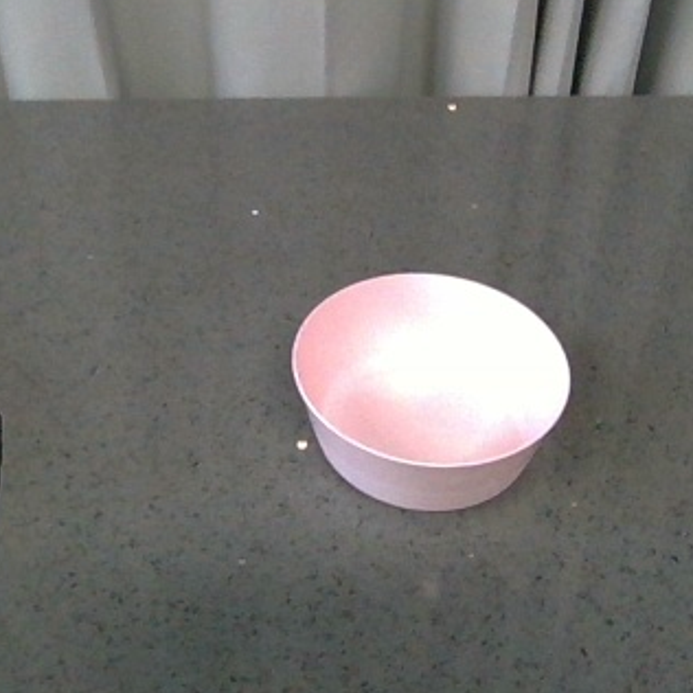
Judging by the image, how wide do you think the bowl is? 0.120 m
